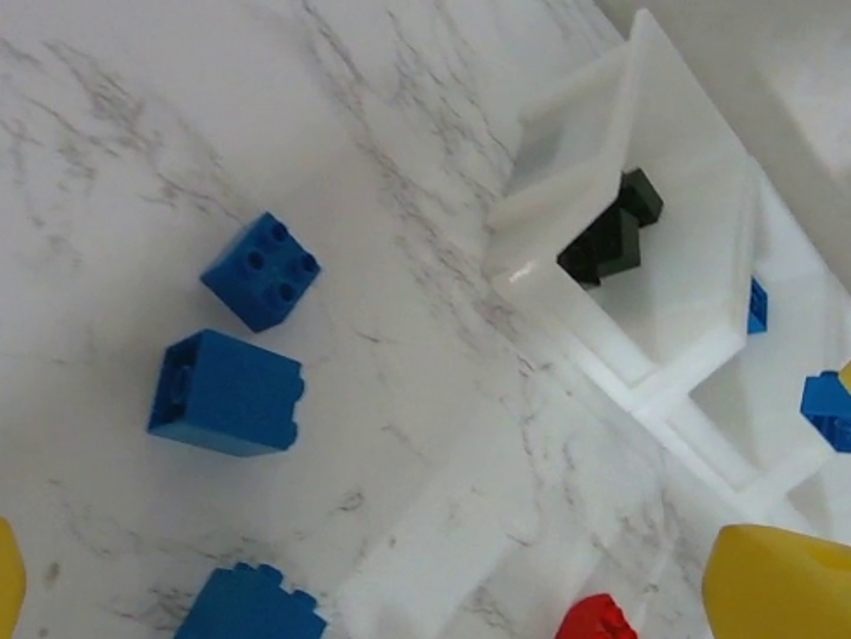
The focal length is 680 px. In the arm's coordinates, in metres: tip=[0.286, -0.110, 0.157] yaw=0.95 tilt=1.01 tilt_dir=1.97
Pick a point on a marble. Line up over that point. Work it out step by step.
Marble: at (51, 117)
Going straight down, the gripper lands at: (52, 543)
Gap right in the image ≈ -0.019 m
Gap up in the image ≈ 0.140 m
Image right, in the arm's axes = (cos(yaw), sin(yaw)) = (cos(0.95), sin(0.95)) = (0.582, 0.813)
Image up, in the arm's axes = (-sin(yaw), cos(yaw)) = (-0.813, 0.582)
Move = gap right × image right + gap up × image up = -0.019 × (0.582, 0.813) + 0.140 × (-0.813, 0.582) = (-0.125, 0.066) m
Goal = tip + move = (0.286, -0.110) + (-0.125, 0.066) = (0.161, -0.044) m
Distance to move = √((-0.125)² + 0.066²) = 0.141 m
Lined up already (within 0.02 m)? 0.141 ≥ 0.02, so no
